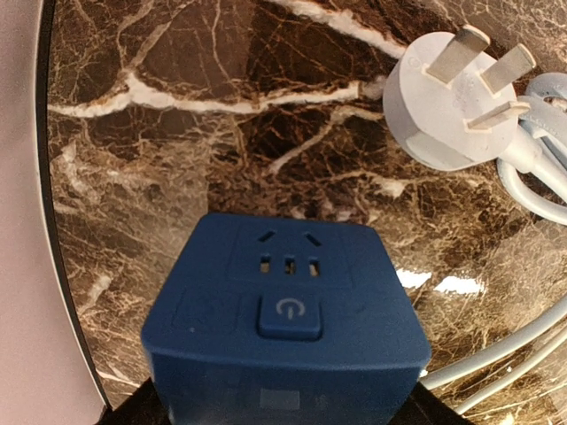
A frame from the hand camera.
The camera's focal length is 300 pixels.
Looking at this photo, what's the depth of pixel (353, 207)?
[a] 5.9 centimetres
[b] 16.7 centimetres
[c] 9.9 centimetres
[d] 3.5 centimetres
[c]
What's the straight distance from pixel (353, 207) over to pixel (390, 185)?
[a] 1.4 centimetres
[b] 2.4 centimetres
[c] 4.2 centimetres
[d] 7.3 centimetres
[a]
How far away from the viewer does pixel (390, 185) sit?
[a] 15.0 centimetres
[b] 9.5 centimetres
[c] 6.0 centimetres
[b]
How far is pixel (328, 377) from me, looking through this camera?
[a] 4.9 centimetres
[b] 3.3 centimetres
[a]
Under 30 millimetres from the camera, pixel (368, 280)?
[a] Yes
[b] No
[b]
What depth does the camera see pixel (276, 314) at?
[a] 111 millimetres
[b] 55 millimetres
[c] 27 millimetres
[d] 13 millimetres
[b]
